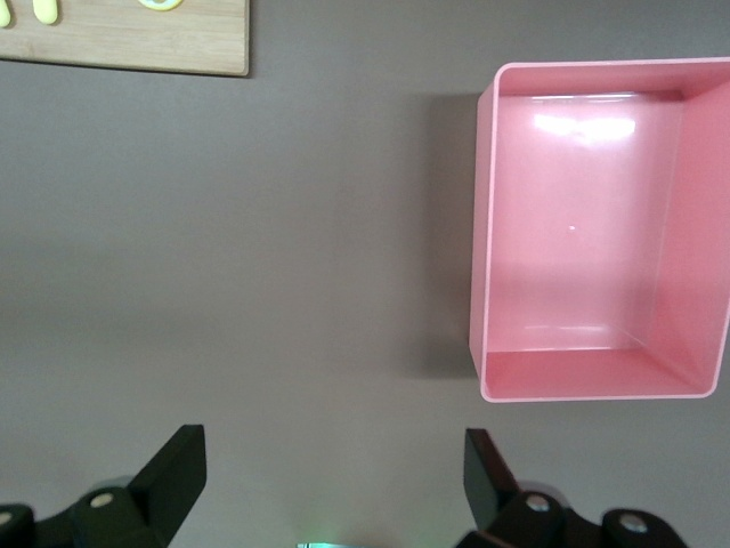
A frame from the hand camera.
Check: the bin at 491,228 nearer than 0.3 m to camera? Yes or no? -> no
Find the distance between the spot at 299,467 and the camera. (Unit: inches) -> 23.2 in
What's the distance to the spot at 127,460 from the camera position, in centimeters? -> 58.9 cm
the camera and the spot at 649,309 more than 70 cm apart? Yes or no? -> no
